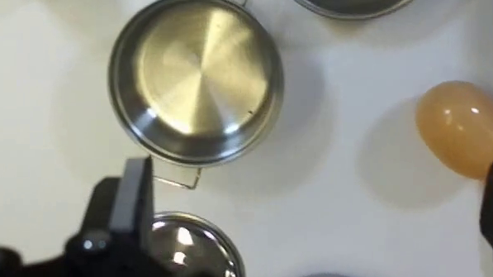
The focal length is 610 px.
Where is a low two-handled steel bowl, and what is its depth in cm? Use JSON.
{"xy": [196, 64], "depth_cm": 35.3}
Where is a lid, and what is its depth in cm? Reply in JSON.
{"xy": [191, 245], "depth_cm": 39.8}
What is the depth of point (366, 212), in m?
0.38
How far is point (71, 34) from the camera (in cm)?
38.6
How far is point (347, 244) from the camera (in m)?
0.39
